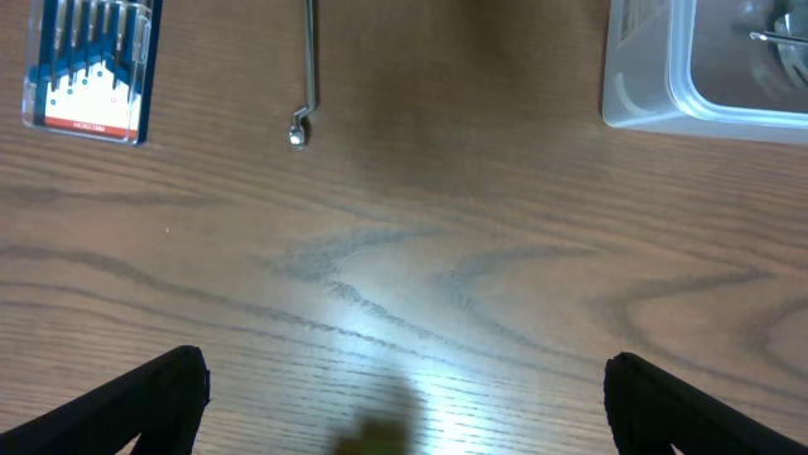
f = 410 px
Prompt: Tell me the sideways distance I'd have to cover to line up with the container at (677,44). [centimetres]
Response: I'd say 11.2 centimetres right.

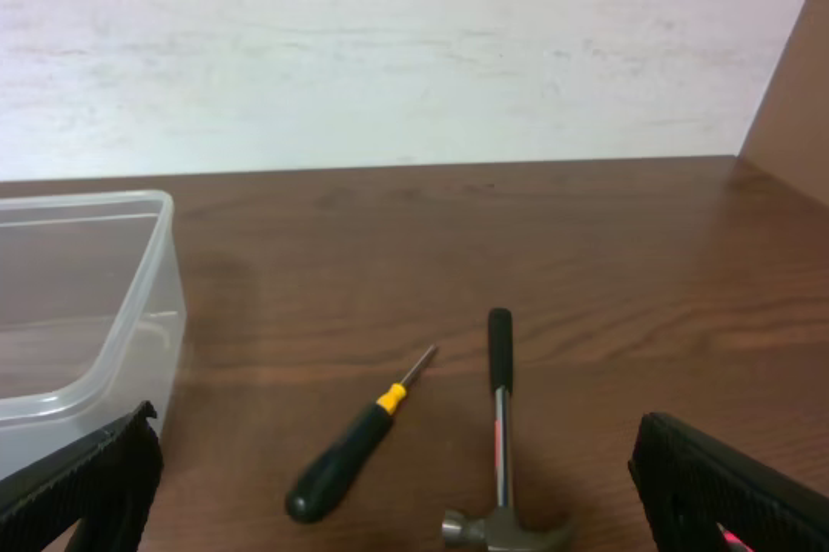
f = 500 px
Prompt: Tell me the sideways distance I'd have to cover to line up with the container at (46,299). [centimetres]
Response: I'd say 25.0 centimetres left.

